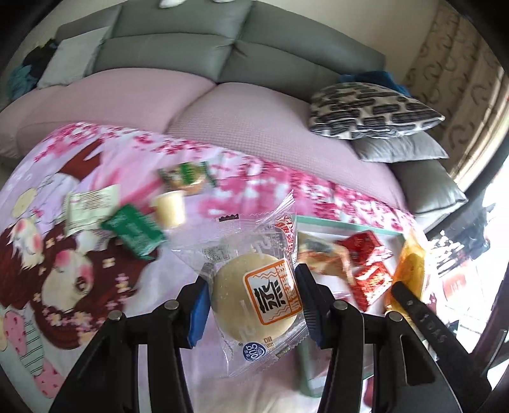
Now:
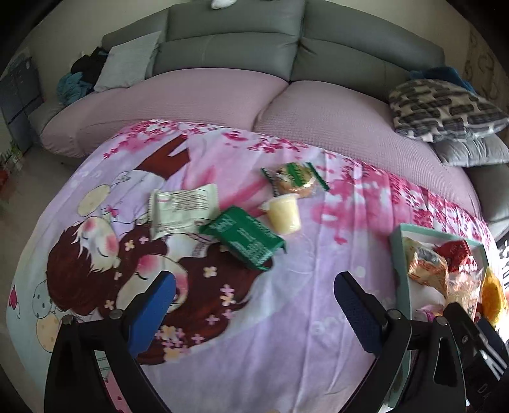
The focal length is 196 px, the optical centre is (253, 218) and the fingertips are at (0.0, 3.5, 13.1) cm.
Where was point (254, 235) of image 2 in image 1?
[140, 228]
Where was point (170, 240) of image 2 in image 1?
[80, 236]
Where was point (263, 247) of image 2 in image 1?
[146, 238]
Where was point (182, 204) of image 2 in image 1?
[89, 204]
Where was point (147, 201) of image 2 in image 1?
[63, 202]
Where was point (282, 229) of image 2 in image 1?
[167, 223]
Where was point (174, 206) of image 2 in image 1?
[82, 206]
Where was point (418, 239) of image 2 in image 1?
[315, 230]
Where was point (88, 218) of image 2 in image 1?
[19, 220]
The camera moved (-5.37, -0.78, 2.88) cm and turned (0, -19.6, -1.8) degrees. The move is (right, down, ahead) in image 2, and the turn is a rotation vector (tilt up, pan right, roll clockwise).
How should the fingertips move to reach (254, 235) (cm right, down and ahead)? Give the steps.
Same point in image 1: (140, 228)
Lens distortion: too large to triangulate
Estimated depth ≈ 18.7 cm
Right of the camera = (x - centre x) × depth / focal length = (254 - 253) × 18.7 / 196 = 0.1 cm
Down from the camera = (y - centre y) × depth / focal length = (235 - 218) × 18.7 / 196 = 1.6 cm
From the fingertips = (right, down, depth) - fingertips = (0.1, 1.6, 18.7) - (0.0, 3.5, 13.1) = (0.1, -1.9, 5.6) cm
Would closing now pinch that exact spot? no
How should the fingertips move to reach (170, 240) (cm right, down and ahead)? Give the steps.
Same point in image 1: (80, 236)
Lens distortion: too large to triangulate
Estimated depth ≈ 20.5 cm
Right of the camera ≈ -9.4 cm
Down from the camera ≈ 2.5 cm
From the fingertips = (right, down, depth) - fingertips = (-9.4, 2.5, 20.5) - (0.0, 3.5, 13.1) = (-9.4, -1.0, 7.4) cm
Would closing now pinch that exact spot? no
